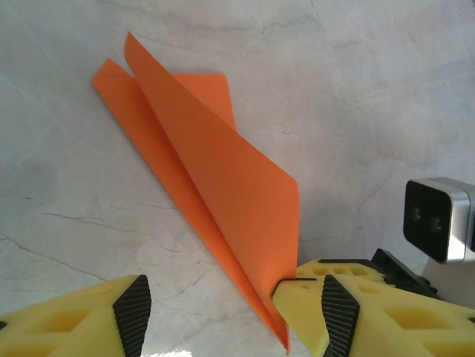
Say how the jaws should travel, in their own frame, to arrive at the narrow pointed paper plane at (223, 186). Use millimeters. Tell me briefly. Looks like 6 millimeters to the left, 2 millimeters up and 67 millimeters forward.
